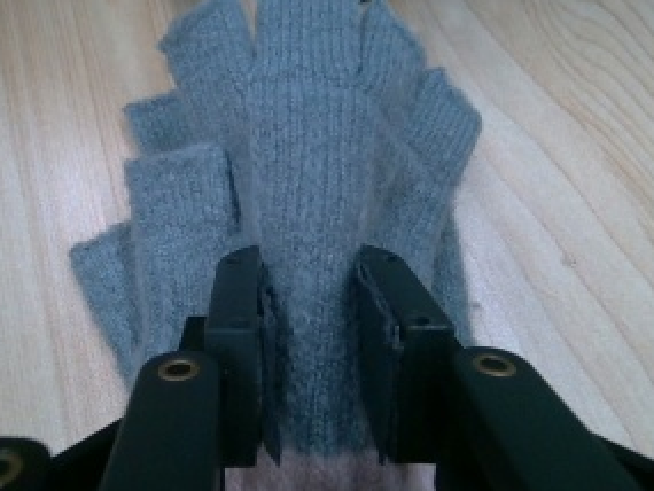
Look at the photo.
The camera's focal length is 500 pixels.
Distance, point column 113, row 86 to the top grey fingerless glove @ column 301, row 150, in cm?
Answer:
9.6 centimeters.
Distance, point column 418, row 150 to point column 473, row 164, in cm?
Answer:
3.1 centimeters.
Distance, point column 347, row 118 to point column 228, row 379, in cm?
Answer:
5.4 centimeters.
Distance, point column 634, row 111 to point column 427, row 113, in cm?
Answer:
7.6 centimeters.
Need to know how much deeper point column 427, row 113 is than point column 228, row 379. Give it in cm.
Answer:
7.2 centimeters.
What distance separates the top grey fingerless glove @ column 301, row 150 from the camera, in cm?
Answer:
9.5 centimeters.
